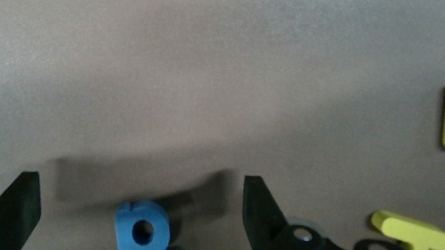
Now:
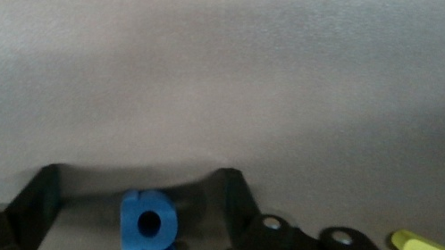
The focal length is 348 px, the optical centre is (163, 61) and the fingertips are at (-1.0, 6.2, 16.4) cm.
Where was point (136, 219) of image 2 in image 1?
[130, 228]
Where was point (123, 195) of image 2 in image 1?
[117, 206]
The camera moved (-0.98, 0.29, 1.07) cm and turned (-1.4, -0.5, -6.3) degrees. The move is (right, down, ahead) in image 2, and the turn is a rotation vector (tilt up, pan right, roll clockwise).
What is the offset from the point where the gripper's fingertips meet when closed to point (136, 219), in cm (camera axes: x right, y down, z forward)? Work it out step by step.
Same point in image 1: (130, 228)
Lens distortion: small
Corrected for the turn = (130, 228) rotated by (1.4, 0.5, 6.3) degrees = (116, 213)
Parallax in x = 116 − 136 = -20 px
Pixels from centre = 116 − 163 = -47 px
Depth = (focal length × move right − pixels from centre × move ahead) / parallax = (348 × (-0.98) − (-47) × 1.07) / (-20) = (-341.04 − (-50.29)) / (-20) = -290.75 / (-20) = 14.5 cm
Right of the camera = (x − centre x) × depth / focal length = (136 − 163) × 14.5 / 348 = -1.1 cm
Down from the camera = (y − centre y) × depth / focal length = (219 − 61) × 14.5 / 348 = 6.6 cm
From the fingertips = (right, down, depth) − fingertips = (-1.1, 6.6, 14.5) − (-1.0, 6.2, 16.4) = (-0.1, 0.4, -1.9) cm
Between the fingers? yes
